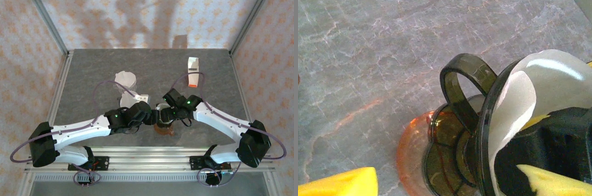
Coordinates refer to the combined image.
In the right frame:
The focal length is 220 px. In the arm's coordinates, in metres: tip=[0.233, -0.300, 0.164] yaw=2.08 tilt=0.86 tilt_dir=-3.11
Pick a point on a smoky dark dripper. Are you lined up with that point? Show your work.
Smoky dark dripper: pixel (458, 154)
Where the gripper would land if lowered straight down: (376, 168)
Error right in the image ≈ 0.043 m
Error up in the image ≈ 0.011 m
Image right, in the arm's axes = (cos(yaw), sin(yaw)) = (cos(2.08), sin(2.08)) = (-0.487, 0.873)
Image up, in the arm's axes = (-sin(yaw), cos(yaw)) = (-0.873, -0.487)
Move = error right × image right + error up × image up = 0.043 × (-0.487, 0.873) + 0.011 × (-0.873, -0.487) = (-0.031, 0.032) m
New position = tip + move = (0.233, -0.300) + (-0.031, 0.032) = (0.202, -0.268) m
Length of the move = √((-0.031)² + 0.032²) = 0.045 m
Lined up (within 0.02 m)? 0.045 ≥ 0.02, so no
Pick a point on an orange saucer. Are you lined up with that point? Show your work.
Orange saucer: pixel (407, 169)
Where the gripper would land if lowered straight down: (376, 168)
Error right in the image ≈ 0.030 m
Error up in the image ≈ -0.001 m
Image right, in the arm's axes = (cos(yaw), sin(yaw)) = (cos(2.08), sin(2.08)) = (-0.487, 0.873)
Image up, in the arm's axes = (-sin(yaw), cos(yaw)) = (-0.873, -0.487)
Move = error right × image right + error up × image up = 0.030 × (-0.487, 0.873) + (-0.001) × (-0.873, -0.487) = (-0.014, 0.027) m
New position = tip + move = (0.233, -0.300) + (-0.014, 0.027) = (0.219, -0.273) m
Length of the move = √((-0.014)² + 0.027²) = 0.030 m
Lined up (within 0.02 m)? 0.030 ≥ 0.02, so no
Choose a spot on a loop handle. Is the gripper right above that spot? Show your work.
Loop handle: pixel (469, 72)
Where the gripper would land if lowered straight down: (376, 168)
Error right in the image ≈ 0.014 m
Error up in the image ≈ 0.050 m
Image right, in the arm's axes = (cos(yaw), sin(yaw)) = (cos(2.08), sin(2.08)) = (-0.487, 0.873)
Image up, in the arm's axes = (-sin(yaw), cos(yaw)) = (-0.873, -0.487)
Move = error right × image right + error up × image up = 0.014 × (-0.487, 0.873) + 0.050 × (-0.873, -0.487) = (-0.050, -0.012) m
New position = tip + move = (0.233, -0.300) + (-0.050, -0.012) = (0.183, -0.312) m
Length of the move = √((-0.050)² + (-0.012)²) = 0.051 m
Lined up (within 0.02 m)? 0.051 ≥ 0.02, so no
